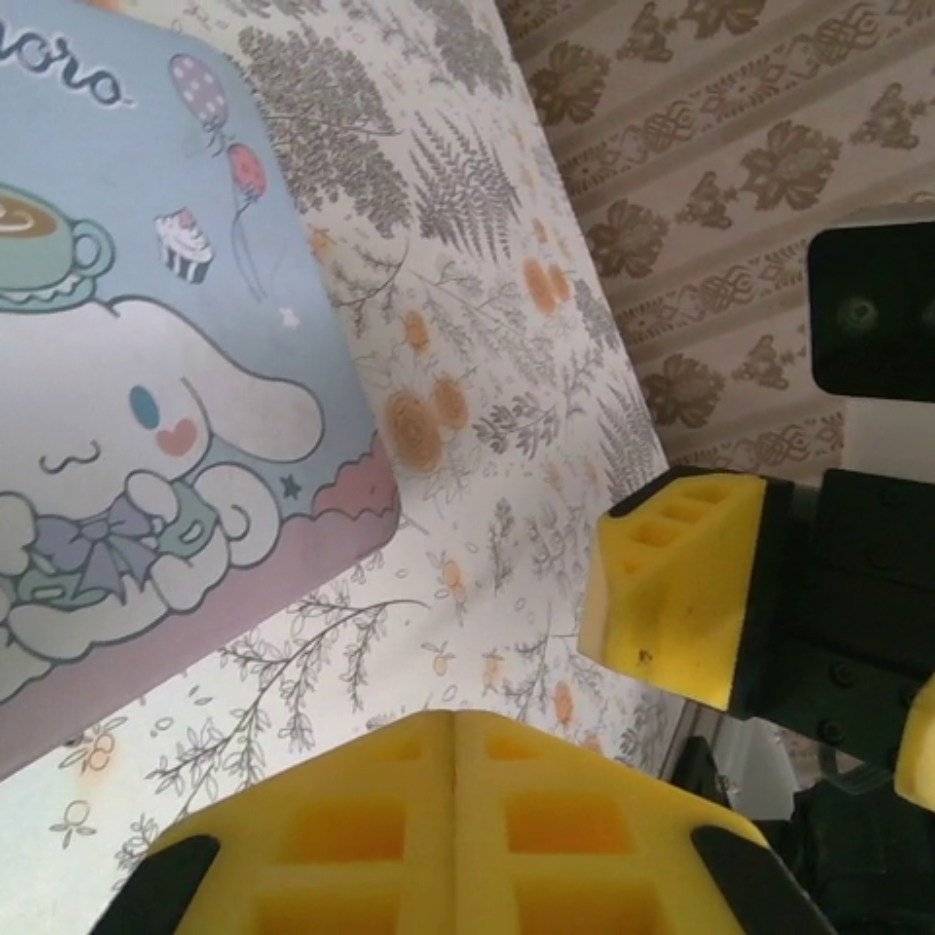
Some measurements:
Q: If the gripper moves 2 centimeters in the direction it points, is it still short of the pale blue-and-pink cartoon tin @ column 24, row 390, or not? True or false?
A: true
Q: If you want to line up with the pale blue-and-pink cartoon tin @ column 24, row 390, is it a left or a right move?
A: left
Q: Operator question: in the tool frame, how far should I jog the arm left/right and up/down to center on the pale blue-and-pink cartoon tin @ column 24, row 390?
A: left by 6.8 centimeters / up by 3.0 centimeters
